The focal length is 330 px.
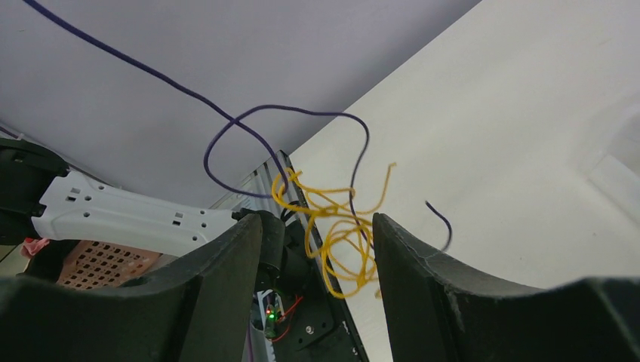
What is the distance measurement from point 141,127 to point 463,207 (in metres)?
0.562

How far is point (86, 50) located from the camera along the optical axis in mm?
502

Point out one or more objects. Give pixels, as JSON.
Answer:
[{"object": "purple cable", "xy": [303, 110]}]

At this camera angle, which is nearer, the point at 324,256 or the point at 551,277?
the point at 551,277

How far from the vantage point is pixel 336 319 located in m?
0.422

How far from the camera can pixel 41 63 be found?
0.496 metres

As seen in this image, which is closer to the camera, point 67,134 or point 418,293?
point 418,293

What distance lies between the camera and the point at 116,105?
0.564 meters

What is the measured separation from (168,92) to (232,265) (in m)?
0.565

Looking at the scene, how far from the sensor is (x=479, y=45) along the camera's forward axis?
1.765 ft

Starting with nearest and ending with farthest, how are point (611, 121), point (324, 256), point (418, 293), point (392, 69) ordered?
point (418, 293) < point (611, 121) < point (324, 256) < point (392, 69)

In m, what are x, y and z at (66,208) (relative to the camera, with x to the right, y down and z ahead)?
(-0.253, 0.026, 0.323)

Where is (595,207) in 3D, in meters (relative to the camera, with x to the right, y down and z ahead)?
(0.280, 0.025, 0.326)

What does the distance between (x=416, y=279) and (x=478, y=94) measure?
1.585 ft

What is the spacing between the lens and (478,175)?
41.7 cm

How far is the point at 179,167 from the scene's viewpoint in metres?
0.678

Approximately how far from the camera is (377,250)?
0.136 metres

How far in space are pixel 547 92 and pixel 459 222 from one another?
0.693 feet
